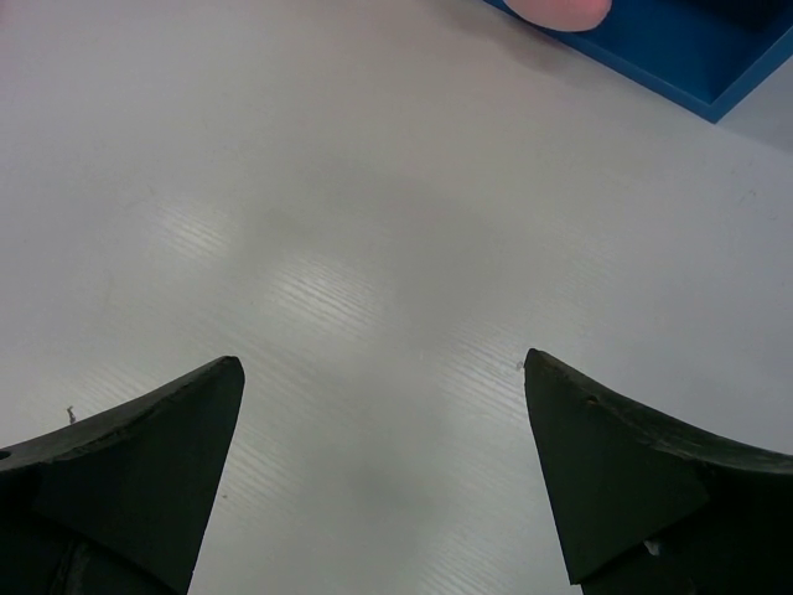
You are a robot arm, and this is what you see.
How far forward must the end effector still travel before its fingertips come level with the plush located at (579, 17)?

The approach depth from the fingertips to the plush located at (579, 17) is about 24.0 centimeters.

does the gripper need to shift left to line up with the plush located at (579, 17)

Nope.

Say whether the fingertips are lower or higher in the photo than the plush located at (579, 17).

In the photo, the fingertips appear lower than the plush located at (579, 17).

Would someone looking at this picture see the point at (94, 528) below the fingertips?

Yep.

